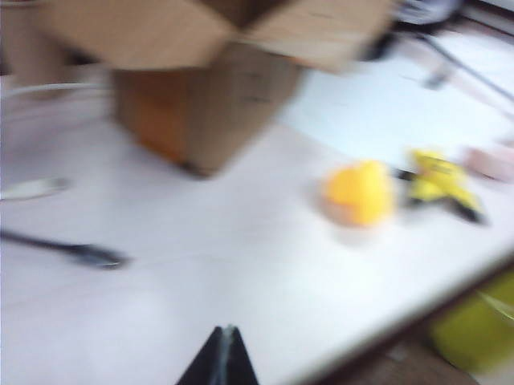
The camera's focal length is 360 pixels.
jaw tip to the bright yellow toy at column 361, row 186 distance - 7.0 inches.
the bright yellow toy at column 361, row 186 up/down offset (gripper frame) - 1.5 inches down.
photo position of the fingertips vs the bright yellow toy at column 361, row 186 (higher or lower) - Lower.
